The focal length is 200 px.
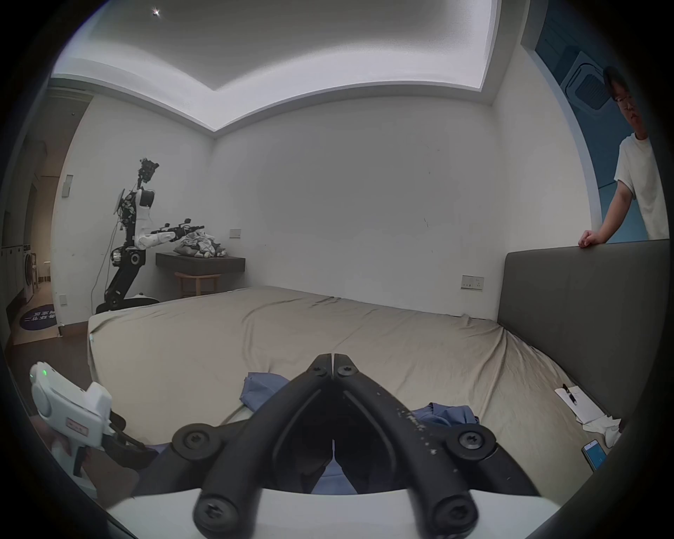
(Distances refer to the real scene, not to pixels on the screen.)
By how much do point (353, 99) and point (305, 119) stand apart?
1.654 ft

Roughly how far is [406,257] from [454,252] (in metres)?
0.356

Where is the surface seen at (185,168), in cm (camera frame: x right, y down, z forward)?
(-185.7, -124.3, 175.7)

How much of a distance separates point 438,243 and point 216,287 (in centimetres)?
198.3

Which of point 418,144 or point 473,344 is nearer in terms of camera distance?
point 473,344

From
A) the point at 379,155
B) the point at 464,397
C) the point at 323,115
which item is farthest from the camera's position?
the point at 323,115

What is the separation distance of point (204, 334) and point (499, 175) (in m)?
2.061

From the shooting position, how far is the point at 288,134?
5.360 feet

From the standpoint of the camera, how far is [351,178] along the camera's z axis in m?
1.464

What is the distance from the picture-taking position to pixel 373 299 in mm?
1460

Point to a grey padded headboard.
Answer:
[583,310]

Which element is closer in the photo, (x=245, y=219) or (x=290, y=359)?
(x=290, y=359)

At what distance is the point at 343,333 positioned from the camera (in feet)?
2.892

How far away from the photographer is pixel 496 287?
1.147 meters

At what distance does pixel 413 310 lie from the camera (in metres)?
1.357

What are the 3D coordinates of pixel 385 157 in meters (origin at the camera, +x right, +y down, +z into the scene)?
(0.379, -0.880, 1.365)

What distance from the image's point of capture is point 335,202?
1519 mm

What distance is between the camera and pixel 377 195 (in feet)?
4.621
